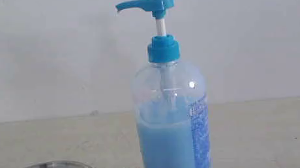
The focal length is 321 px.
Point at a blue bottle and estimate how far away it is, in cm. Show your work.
Position in the image: (173, 98)
Endpoints: (135, 111), (207, 99)
Span in pixels = √((207 - 135)² + (111 - 99)²) = 73 px
Actual span ≈ 8.4 cm
Depth = focal length · actual span / span in pixels = 321 · 8.4 / 73 = 36.9 cm
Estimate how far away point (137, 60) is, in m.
0.689
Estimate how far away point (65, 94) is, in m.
0.745
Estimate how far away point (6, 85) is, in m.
0.750
